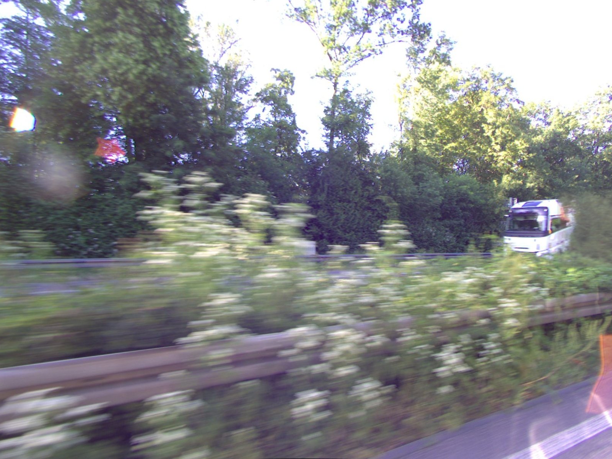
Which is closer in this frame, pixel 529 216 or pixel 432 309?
pixel 432 309

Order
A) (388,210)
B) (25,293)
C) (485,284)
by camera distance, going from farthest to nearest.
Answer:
(388,210)
(485,284)
(25,293)

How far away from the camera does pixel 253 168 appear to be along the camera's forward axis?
2232 cm

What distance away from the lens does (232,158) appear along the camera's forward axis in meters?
19.4

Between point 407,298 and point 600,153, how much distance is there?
53.2 m

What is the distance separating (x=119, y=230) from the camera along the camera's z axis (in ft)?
55.1

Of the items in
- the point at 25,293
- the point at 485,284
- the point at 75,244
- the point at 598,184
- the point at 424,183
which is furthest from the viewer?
the point at 598,184

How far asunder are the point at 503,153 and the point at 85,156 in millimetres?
38091

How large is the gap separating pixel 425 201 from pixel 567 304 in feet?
72.4

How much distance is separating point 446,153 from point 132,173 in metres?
36.8

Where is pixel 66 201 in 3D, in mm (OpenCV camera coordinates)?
(-10072, -1138, 15888)

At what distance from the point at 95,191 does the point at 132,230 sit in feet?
8.33

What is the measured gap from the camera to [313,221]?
75.6 ft

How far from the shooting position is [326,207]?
78.1 feet

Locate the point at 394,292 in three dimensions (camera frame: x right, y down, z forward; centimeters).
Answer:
(75, 51, 318)

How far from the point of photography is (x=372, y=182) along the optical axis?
27448 mm

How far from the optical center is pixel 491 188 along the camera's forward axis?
29.4 metres

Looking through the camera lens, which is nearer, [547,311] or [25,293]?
[25,293]

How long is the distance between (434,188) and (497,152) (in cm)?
1717

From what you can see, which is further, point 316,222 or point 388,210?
point 388,210

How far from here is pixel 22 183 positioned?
15155 millimetres

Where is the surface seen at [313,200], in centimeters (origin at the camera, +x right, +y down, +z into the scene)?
(50, -171, 2310)

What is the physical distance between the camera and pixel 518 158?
38433mm
